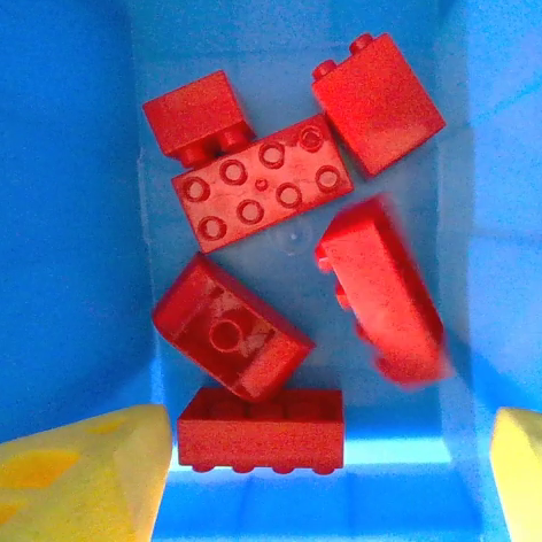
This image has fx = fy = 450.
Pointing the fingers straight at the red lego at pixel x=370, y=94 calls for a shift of 1.3 cm to the right and 5.5 cm up.
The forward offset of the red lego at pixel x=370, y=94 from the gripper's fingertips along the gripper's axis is 10.1 cm.
